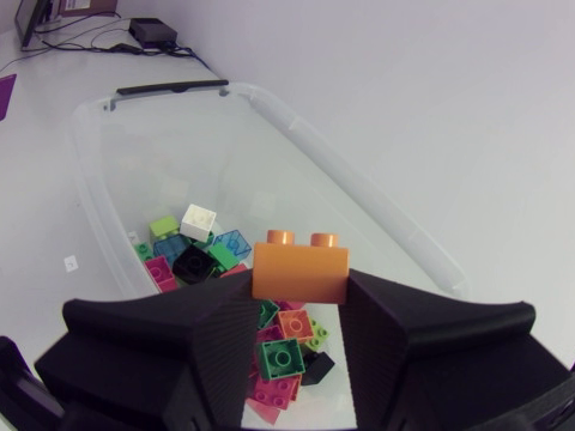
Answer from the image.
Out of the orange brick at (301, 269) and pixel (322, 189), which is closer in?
orange brick at (301, 269)
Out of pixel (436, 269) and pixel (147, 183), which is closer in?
pixel (436, 269)
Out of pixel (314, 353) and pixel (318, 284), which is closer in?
pixel (318, 284)
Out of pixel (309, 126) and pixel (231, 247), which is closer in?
pixel (309, 126)
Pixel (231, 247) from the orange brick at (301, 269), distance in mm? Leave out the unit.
231
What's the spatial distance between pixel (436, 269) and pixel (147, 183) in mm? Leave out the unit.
265
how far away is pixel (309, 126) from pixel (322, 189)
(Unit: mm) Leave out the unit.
58
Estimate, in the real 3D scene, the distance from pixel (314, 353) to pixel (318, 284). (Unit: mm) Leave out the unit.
203
